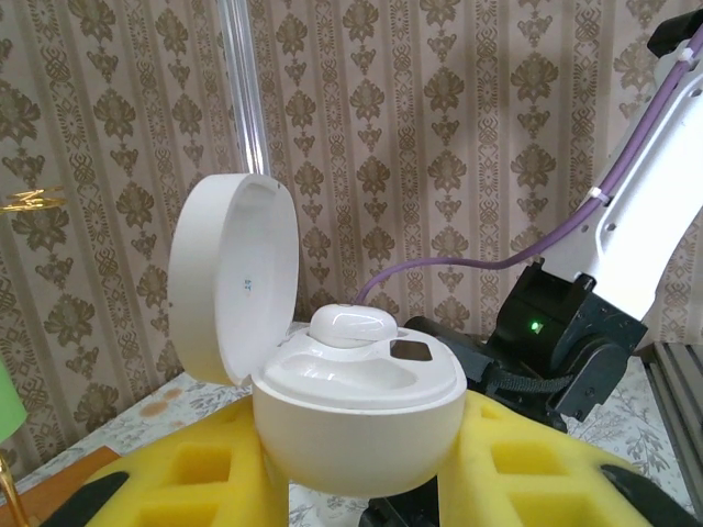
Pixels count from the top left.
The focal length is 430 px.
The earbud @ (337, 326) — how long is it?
The actual length of the earbud @ (337, 326) is close to 1.9 centimetres.
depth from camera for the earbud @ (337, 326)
The earbud @ (337, 326) has a depth from the camera of 9.3 centimetres.
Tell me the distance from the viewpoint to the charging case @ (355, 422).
Measured from the camera, the charging case @ (355, 422) is 7.0 centimetres away.
